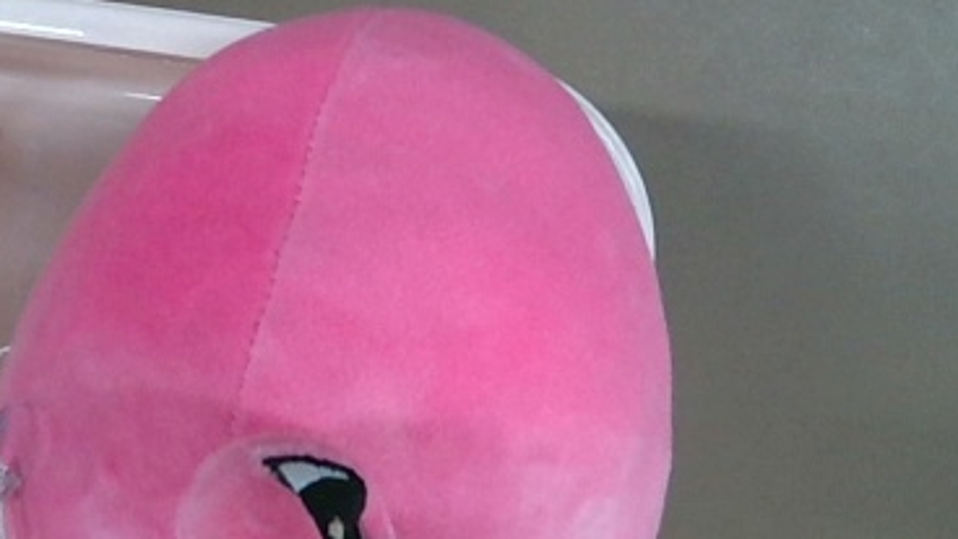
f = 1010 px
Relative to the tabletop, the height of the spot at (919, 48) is 0.0 cm.
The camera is 43.0 cm above the tabletop.
